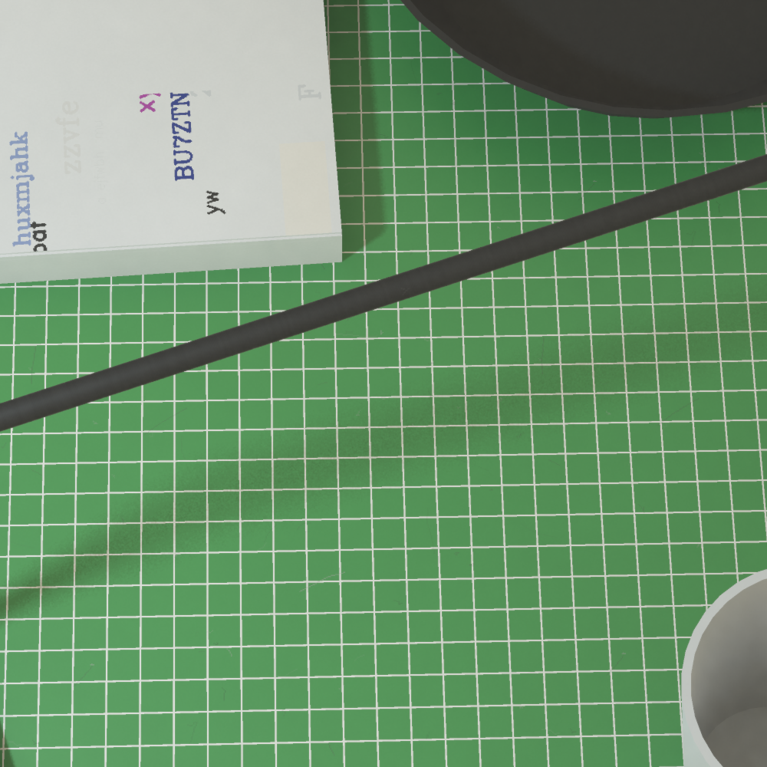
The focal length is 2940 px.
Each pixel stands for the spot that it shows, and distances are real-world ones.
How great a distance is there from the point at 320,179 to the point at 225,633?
0.574 feet

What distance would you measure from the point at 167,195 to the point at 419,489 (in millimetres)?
145

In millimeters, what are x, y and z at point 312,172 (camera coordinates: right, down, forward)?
(-26, -79, 1098)

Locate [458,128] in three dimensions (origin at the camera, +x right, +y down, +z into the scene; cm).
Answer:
(2.9, -9.8, 113.3)

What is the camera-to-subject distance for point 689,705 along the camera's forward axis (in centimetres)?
92.8

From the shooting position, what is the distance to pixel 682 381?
1.092m

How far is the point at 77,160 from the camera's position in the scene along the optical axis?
109.9cm

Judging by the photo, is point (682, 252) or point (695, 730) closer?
point (695, 730)

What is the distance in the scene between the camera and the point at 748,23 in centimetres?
114.9

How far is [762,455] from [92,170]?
27.0 centimetres

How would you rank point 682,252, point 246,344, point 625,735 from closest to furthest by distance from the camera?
1. point 246,344
2. point 625,735
3. point 682,252

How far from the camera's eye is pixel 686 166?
3.700 feet

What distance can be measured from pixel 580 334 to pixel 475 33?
13.2 centimetres

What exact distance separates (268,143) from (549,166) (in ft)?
0.360

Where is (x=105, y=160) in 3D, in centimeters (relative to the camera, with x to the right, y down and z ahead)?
(-10.4, -8.3, 109.9)

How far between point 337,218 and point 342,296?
0.186 m

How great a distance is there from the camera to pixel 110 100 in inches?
43.67

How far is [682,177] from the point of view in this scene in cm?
112.6

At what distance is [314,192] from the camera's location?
3.592 feet

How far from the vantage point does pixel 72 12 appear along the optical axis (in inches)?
44.25

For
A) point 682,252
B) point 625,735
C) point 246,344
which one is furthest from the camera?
point 682,252

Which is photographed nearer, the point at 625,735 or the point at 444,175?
the point at 625,735
